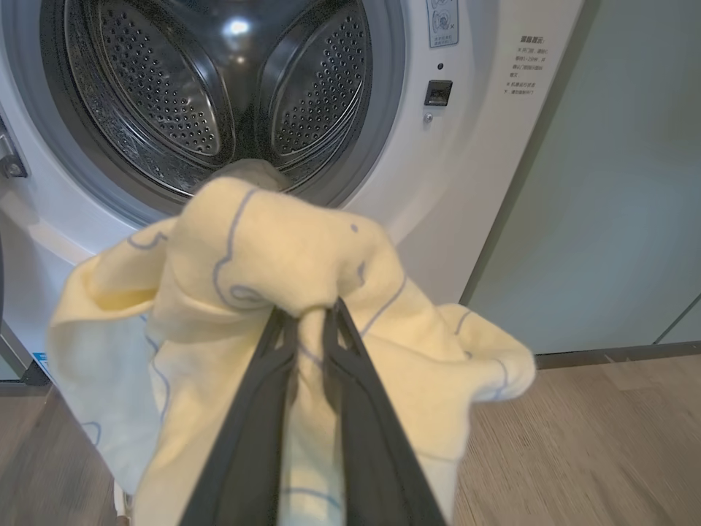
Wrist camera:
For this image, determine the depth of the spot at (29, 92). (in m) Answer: around 0.262 m
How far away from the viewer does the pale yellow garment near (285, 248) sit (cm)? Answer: around 8.4 cm
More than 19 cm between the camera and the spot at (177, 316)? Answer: no
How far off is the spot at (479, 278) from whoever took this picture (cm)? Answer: around 48.8 cm
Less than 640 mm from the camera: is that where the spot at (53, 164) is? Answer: yes
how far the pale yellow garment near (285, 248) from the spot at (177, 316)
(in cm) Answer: around 3.8 cm
